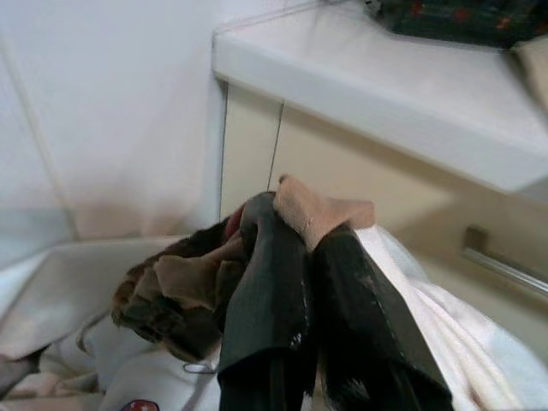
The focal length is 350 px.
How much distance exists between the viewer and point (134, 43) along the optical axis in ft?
0.710

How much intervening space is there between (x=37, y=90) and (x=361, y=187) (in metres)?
0.229

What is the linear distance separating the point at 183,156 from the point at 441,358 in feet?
0.900

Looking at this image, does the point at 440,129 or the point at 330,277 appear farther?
the point at 440,129

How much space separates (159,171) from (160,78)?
0.084 meters

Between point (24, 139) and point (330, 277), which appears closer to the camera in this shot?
point (330, 277)

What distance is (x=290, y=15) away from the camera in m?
0.349

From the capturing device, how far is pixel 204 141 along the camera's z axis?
33.9 cm

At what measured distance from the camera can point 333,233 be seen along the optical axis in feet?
0.247

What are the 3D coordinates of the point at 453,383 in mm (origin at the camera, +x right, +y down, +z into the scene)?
(53, 54, 101)

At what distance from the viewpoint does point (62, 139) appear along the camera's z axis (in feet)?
0.675

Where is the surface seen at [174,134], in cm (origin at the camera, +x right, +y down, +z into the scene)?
(-8.5, -5.7, 29.7)

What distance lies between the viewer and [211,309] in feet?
0.320

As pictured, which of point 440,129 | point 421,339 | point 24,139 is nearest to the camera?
point 421,339

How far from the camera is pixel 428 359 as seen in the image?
0.058 m

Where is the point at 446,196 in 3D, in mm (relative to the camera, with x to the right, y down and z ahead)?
(128, -3, 256)

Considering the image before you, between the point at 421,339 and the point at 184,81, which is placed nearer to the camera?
the point at 421,339

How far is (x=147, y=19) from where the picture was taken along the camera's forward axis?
0.710ft

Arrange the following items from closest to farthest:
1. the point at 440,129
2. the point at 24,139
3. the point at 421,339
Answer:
the point at 421,339, the point at 24,139, the point at 440,129

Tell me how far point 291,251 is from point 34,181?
20.0 cm

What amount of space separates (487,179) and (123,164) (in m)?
0.260

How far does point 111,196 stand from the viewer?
263 millimetres

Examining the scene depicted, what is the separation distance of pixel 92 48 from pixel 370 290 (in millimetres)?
206
